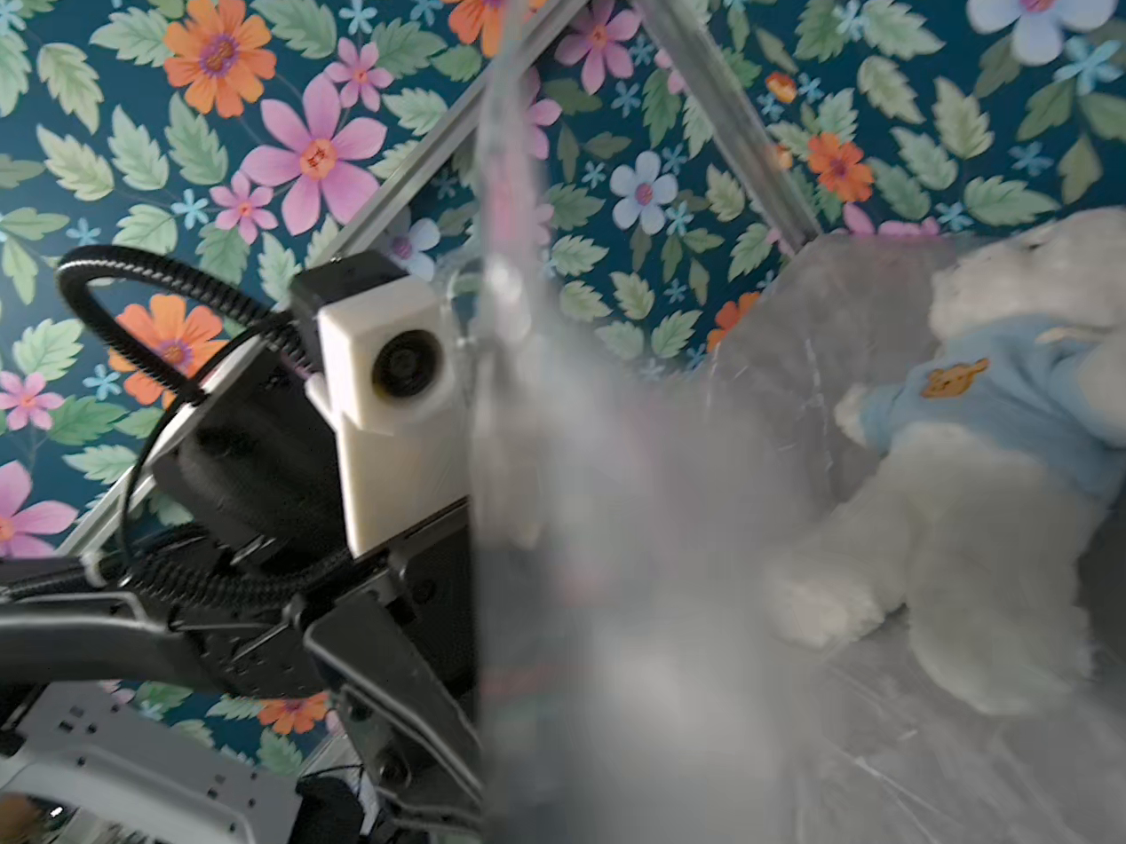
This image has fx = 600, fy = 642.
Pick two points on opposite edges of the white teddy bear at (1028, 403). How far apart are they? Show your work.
Physical size ≈ 26.8 cm
Edge pixels: (912, 647), (1122, 209)
Size in pixels = √((1122 - 912)² + (647 - 209)²) = 486 px
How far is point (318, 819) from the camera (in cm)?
48.3
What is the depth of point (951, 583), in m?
0.284
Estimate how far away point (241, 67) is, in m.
0.584
